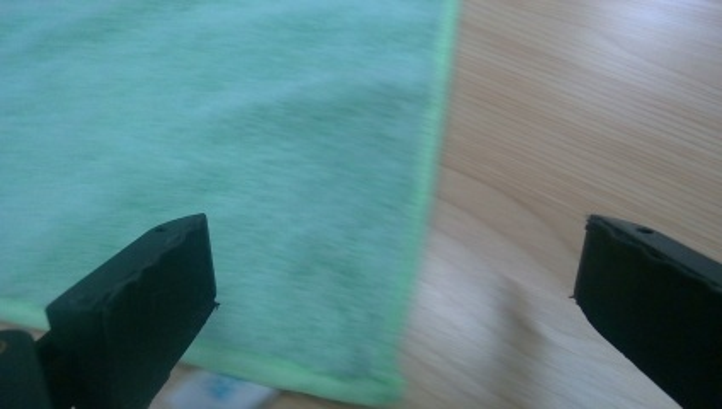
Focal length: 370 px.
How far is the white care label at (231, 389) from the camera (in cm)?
11.0
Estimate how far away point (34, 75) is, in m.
0.172
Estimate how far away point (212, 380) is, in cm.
10.9
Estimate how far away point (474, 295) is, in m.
0.117
